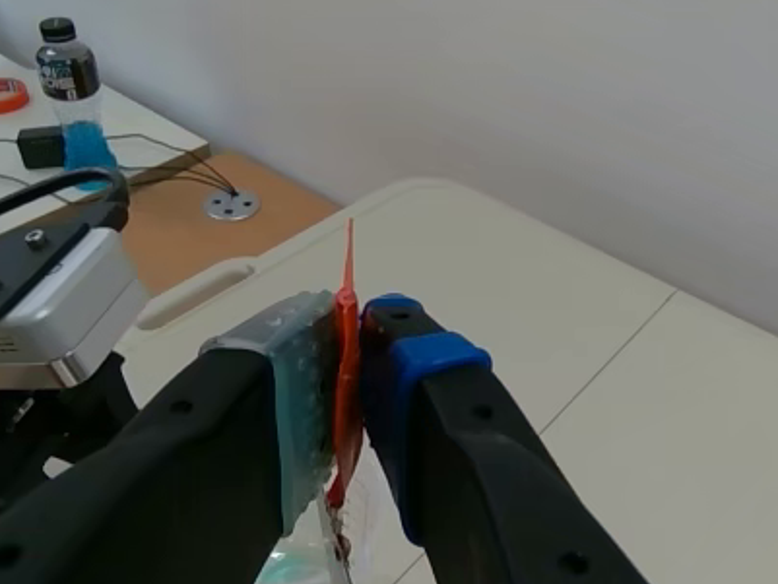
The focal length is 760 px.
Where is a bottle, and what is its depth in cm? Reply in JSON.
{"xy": [64, 59], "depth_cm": 93.9}
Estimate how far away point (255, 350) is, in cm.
10.2
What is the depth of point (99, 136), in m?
1.05
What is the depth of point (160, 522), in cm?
7.6
